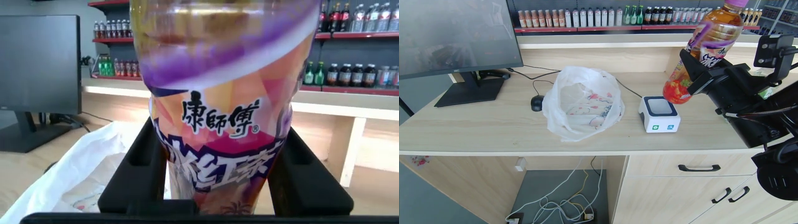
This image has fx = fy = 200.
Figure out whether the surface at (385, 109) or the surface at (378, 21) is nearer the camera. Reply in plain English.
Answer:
When the surface at (378, 21) and the surface at (385, 109) are compared by distance to the camera, the closer is the surface at (385, 109).
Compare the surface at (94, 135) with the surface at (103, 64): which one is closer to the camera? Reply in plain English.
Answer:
Of the surface at (94, 135) and the surface at (103, 64), nearest the camera position is the surface at (94, 135).
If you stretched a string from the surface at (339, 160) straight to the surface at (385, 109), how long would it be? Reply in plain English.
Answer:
The 3D distance between the surface at (339, 160) and the surface at (385, 109) comes to 14.2 cm.
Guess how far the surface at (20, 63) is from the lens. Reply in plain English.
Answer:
Relative to the camera, the surface at (20, 63) sits at a depth of 61.6 cm.
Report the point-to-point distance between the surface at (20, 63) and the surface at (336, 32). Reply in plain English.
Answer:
A string stretched from the surface at (20, 63) to the surface at (336, 32) would measure 195.1 cm.
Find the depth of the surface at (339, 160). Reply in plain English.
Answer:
Relative to the camera, the surface at (339, 160) sits at a depth of 45.2 cm.
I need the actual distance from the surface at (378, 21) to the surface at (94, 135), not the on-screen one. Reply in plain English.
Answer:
The segment joining the surface at (378, 21) and the surface at (94, 135) has a length of 196.0 cm.
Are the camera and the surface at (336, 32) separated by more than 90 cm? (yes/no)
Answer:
Yes
